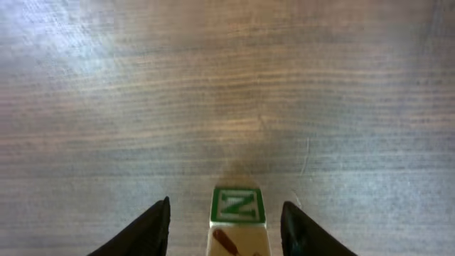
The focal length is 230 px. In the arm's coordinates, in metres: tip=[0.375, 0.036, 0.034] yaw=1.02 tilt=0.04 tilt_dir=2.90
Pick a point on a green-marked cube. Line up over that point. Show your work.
Green-marked cube: at (237, 205)
Spot straight below the gripper: (226, 157)
Gap right in the image ~ 0.007 m
Gap up in the image ~ -0.018 m
Image right, in the arm's axes = (cos(yaw), sin(yaw)) = (cos(1.02), sin(1.02)) = (0.523, 0.852)
Image up, in the arm's axes = (-sin(yaw), cos(yaw)) = (-0.852, 0.523)
Move = gap right * image right + gap up * image up = 0.007 * (0.523, 0.852) + (-0.018) * (-0.852, 0.523) = (0.019, -0.003) m
Goal = tip + move = (0.375, 0.036) + (0.019, -0.003) = (0.394, 0.033) m
Distance to move = sqrt(0.019**2 + (-0.003)**2) = 0.019 m
Lined up to begin with (within 0.02 m)? 0.019 < 0.02, so yes
